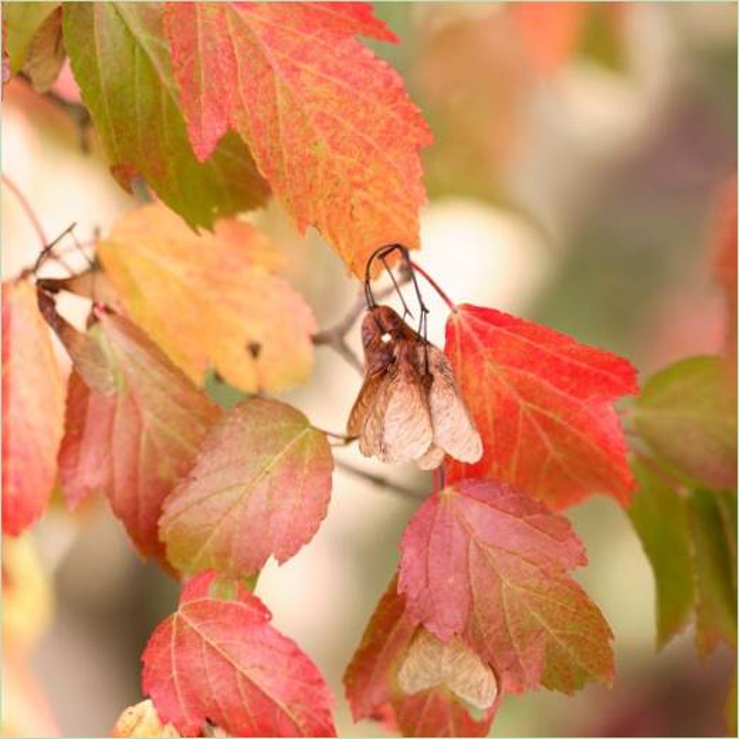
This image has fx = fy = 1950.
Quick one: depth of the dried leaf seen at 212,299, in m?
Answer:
0.366 metres
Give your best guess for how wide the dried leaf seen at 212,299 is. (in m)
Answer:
0.029 metres
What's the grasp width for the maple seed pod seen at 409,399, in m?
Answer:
0.018 metres
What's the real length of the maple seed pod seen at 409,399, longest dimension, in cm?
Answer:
2.6 centimetres
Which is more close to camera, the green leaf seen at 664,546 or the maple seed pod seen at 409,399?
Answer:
the maple seed pod
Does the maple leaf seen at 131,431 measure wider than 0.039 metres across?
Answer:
no
